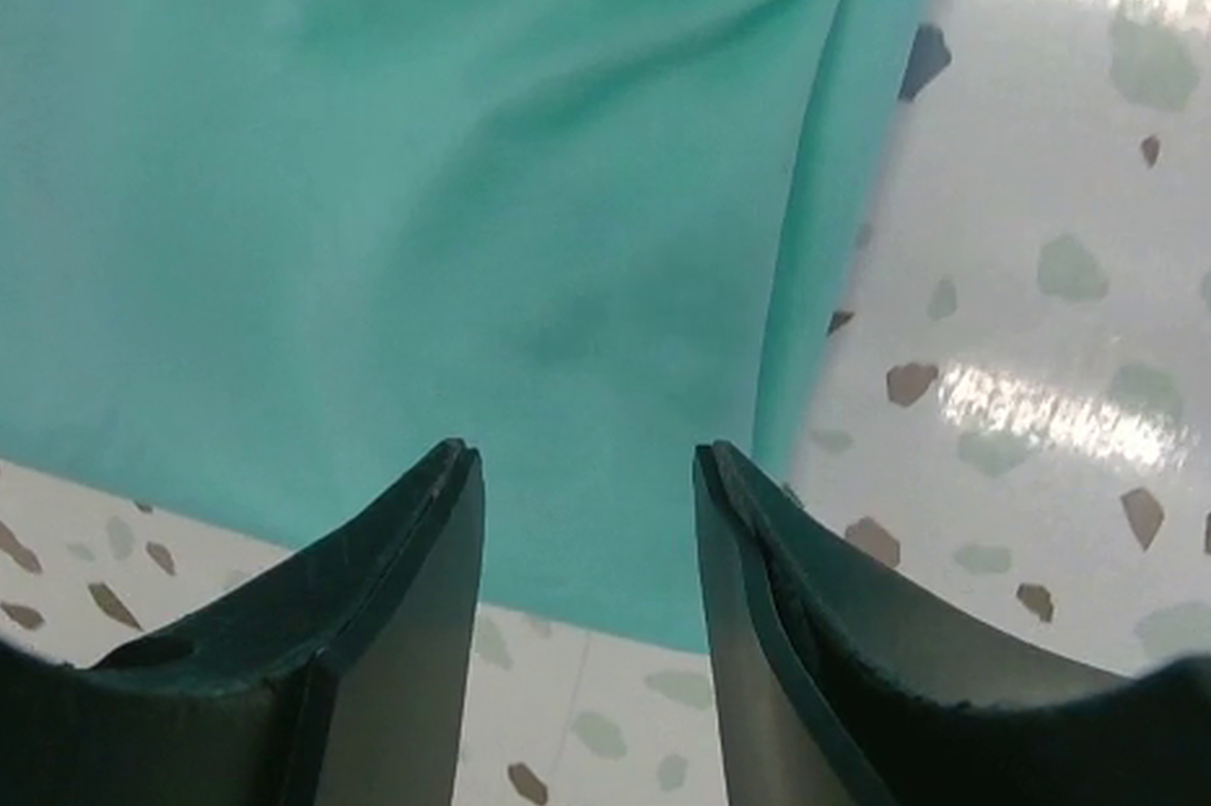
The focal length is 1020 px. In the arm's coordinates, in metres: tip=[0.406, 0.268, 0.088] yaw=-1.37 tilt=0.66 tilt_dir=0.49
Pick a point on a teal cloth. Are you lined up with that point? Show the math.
Teal cloth: at (299, 94)
Going straight down, the gripper lands at: (651, 355)
Error right in the picture ≈ -0.072 m
Error up in the picture ≈ 0.050 m
Picture right, in the arm's axes = (cos(yaw), sin(yaw)) = (cos(-1.37), sin(-1.37)) = (0.199, -0.980)
Picture up, in the arm's axes = (-sin(yaw), cos(yaw)) = (0.980, 0.199)
Move = error right × picture right + error up × picture up = -0.072 × (0.199, -0.980) + 0.050 × (0.980, 0.199) = (0.035, 0.081) m
New position = tip + move = (0.406, 0.268) + (0.035, 0.081) = (0.441, 0.349) m
Length of the move = √(0.035² + 0.081²) = 0.088 m
Lined up (within 0.02 m)? 0.088 ≥ 0.02, so no
